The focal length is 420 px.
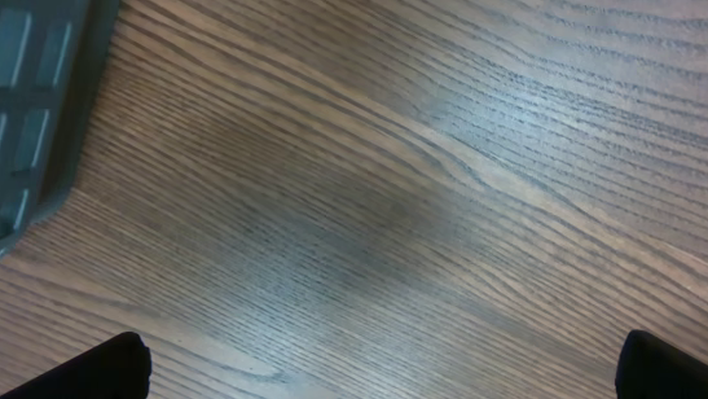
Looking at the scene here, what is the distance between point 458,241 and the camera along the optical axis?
220 millimetres

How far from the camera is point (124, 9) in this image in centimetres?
21.0

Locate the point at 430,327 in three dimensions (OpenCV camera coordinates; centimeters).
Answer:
(4.3, 7.1, 23.1)

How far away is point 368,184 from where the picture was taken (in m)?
0.218

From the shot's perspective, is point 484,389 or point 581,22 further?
point 484,389

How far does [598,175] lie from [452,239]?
0.080 m

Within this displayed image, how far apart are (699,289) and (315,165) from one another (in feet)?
0.708

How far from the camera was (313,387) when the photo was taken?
245 mm

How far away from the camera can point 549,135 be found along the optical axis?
206 millimetres

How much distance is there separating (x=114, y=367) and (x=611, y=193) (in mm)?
222

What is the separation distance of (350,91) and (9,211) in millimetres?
154

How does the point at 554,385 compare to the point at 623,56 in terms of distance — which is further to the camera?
the point at 554,385

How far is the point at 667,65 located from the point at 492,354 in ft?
0.563

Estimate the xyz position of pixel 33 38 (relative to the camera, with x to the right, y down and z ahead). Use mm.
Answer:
(-113, -57, 152)

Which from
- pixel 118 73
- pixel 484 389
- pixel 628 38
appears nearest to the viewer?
pixel 628 38

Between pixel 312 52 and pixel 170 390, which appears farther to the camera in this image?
pixel 170 390

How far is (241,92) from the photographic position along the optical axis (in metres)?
0.213

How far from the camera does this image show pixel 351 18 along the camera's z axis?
0.664 ft

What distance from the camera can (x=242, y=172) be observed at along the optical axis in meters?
0.221

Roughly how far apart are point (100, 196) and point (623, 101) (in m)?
0.274

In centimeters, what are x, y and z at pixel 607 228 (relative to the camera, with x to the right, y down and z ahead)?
(13.2, 1.5, 21.3)

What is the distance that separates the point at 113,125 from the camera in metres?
0.222

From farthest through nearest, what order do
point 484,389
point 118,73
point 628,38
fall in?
point 484,389 > point 118,73 > point 628,38
